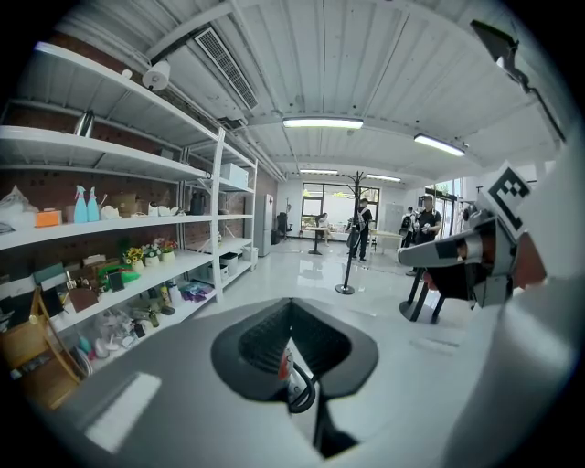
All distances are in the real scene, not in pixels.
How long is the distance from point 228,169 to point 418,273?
2644mm

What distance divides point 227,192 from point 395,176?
199.99 inches

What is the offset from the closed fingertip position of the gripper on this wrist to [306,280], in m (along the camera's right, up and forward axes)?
(0.209, -0.642, 2.019)

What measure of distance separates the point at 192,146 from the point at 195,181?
0.42 m

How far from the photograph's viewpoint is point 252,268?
229.6 centimetres

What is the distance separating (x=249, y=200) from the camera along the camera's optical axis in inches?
117.86

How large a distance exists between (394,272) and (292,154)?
3.96 metres

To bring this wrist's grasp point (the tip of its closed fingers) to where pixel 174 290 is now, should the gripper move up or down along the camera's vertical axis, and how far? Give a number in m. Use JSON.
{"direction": "down", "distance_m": 0.412}

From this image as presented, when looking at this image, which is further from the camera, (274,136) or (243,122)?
(274,136)

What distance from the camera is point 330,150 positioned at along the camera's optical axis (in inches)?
124.30

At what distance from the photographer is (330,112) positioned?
1.74 meters

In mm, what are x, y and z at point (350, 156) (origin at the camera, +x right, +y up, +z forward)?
(1609, 2236, 3395)

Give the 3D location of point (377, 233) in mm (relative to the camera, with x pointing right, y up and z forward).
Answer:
(2125, 74, 3186)

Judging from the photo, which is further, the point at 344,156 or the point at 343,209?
the point at 343,209

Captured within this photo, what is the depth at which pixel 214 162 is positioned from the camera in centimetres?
113.2

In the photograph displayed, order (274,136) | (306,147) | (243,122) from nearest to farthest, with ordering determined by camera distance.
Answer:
(243,122) < (274,136) < (306,147)

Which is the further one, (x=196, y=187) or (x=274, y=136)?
(x=274, y=136)

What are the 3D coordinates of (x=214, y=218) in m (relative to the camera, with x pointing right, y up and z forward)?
(-0.765, 0.180, 1.235)

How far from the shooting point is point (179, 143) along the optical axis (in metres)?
1.09

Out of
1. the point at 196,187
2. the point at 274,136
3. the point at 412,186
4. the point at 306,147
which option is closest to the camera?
the point at 196,187

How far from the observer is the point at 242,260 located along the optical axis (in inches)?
89.06

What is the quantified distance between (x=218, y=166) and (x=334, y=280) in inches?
86.94

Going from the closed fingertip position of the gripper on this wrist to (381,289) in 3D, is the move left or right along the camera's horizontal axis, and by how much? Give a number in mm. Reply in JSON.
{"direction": "right", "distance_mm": 1349}

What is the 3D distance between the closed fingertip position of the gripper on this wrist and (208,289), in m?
1.54

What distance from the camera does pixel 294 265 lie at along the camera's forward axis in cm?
273.9

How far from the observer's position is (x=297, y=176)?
5.42 metres

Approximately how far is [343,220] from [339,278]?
3.75 meters
